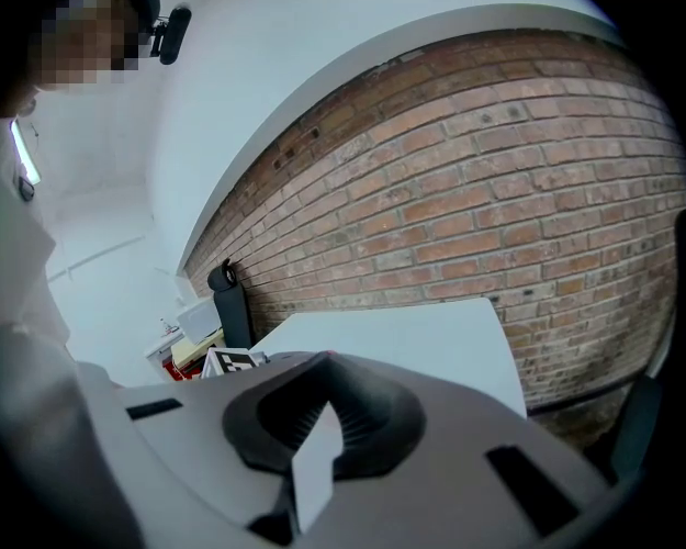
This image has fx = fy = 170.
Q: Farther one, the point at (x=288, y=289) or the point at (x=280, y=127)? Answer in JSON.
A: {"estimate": "point at (x=288, y=289)"}
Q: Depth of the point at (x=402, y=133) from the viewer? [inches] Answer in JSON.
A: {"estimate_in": 13.1}
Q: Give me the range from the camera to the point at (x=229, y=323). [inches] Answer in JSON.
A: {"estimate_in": 34.3}
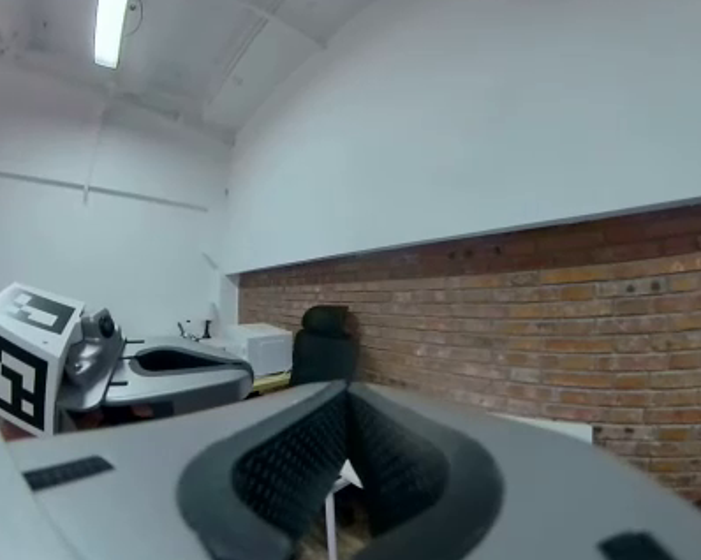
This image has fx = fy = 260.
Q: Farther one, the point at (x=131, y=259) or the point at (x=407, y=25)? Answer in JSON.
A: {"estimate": "point at (x=131, y=259)"}
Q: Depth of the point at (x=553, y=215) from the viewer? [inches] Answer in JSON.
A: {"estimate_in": 25.8}
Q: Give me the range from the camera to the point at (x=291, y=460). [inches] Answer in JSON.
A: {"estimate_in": 3.1}
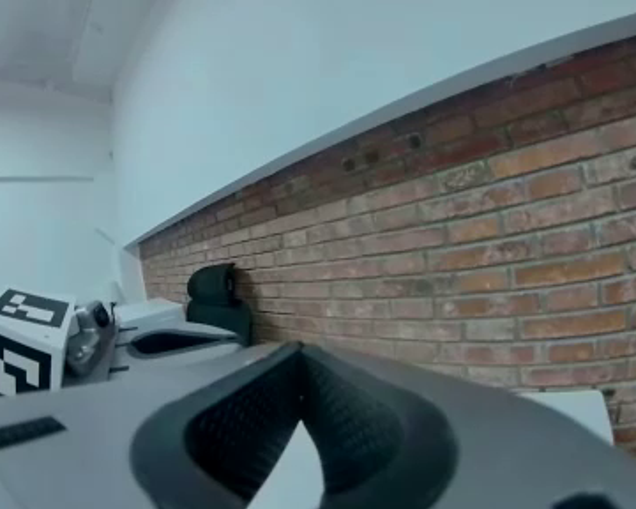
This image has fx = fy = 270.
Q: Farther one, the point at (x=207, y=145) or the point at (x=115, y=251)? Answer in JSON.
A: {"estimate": "point at (x=115, y=251)"}
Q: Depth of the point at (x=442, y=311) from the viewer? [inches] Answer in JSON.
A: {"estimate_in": 23.6}
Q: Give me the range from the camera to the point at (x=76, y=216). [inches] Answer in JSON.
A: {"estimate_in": 68.9}
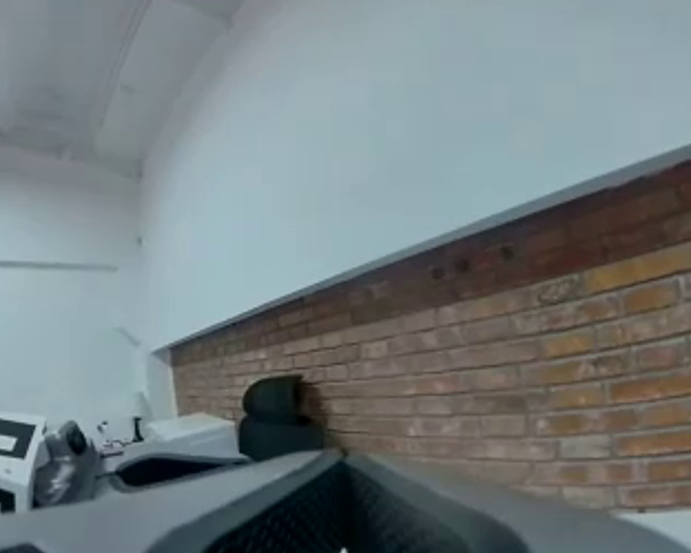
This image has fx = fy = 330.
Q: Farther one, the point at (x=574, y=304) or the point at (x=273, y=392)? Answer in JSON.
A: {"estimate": "point at (x=273, y=392)"}
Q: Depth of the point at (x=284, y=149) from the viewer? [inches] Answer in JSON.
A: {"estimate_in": 43.0}
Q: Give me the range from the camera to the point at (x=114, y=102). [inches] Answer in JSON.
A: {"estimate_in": 74.1}
